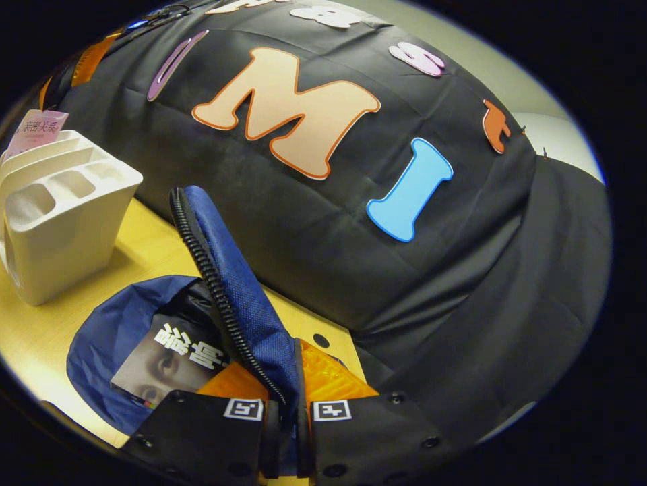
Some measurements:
<question>Compare the depth of the spot at pixel (363,368) and the spot at pixel (332,390); which is closer to the camera?</question>
<answer>the spot at pixel (332,390)</answer>
<question>Measure the spot at pixel (304,294) to the spot at pixel (250,332), straight line. In m, please. No need to be exact.</question>
<answer>0.50 metres</answer>
<question>What is the depth value of the spot at pixel (156,152) in m? No need to be exact.</question>
<answer>0.40 metres</answer>
